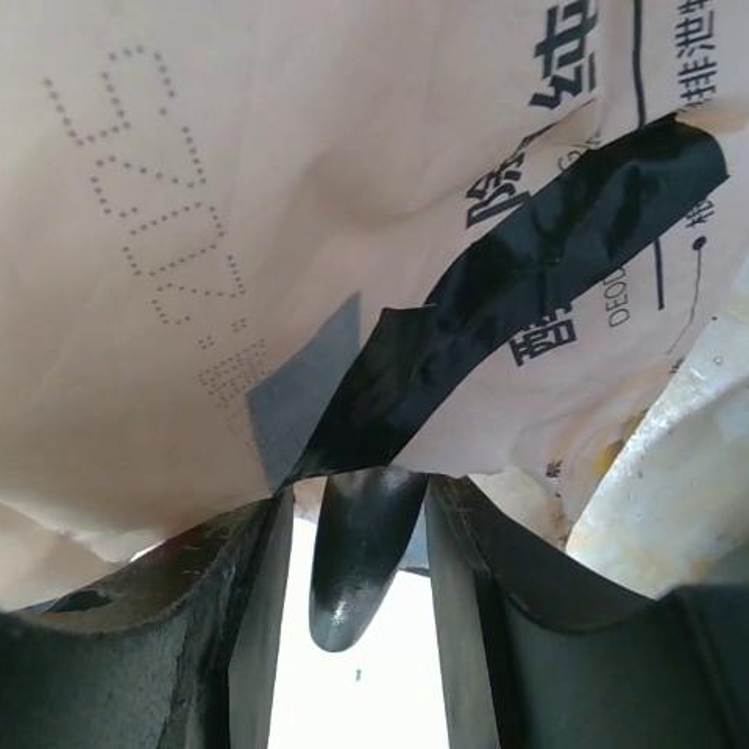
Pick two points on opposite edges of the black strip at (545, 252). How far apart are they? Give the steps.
Actual span ~ 8.2 cm
Endpoints: (298, 460), (693, 128)
Span in pixels = sqrt((693 - 298)**2 + (460 - 128)**2) = 516 px
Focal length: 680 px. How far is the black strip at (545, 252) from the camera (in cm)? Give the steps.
Distance from the camera = focal length * actual span / span in pixels = 680 * 8.2 / 516 = 10.8 cm
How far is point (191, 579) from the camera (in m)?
0.081
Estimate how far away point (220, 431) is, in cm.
10.5
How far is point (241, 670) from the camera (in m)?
0.087
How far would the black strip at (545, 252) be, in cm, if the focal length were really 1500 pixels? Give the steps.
Distance from the camera = focal length * actual span / span in pixels = 1500 * 8.2 / 516 = 23.8 cm
